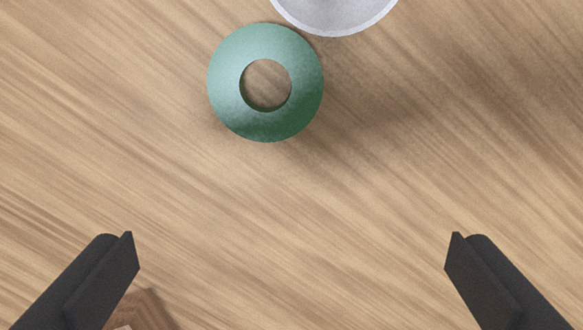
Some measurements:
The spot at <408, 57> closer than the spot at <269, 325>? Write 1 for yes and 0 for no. 1
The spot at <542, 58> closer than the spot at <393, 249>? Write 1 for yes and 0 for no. 1
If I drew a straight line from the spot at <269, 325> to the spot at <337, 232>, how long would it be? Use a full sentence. From the spot at <269, 325> to the spot at <337, 232> it is 4.3 in.
